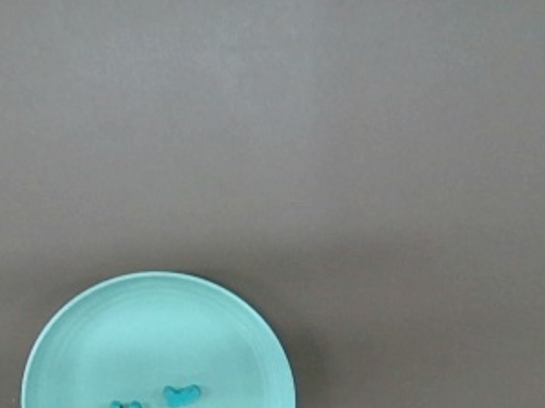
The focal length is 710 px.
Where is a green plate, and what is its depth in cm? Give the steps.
Pixel: (135, 336)
Endpoints: (22, 403), (294, 403)
Size in the image = 294 - 22 = 272 px
True size ~ 19.6 cm
Distance = focal length * true size / size in the image = 710 * 19.6 / 272 = 51.2 cm
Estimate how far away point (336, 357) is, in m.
0.528
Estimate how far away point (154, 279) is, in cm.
50.6
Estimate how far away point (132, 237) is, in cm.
52.0
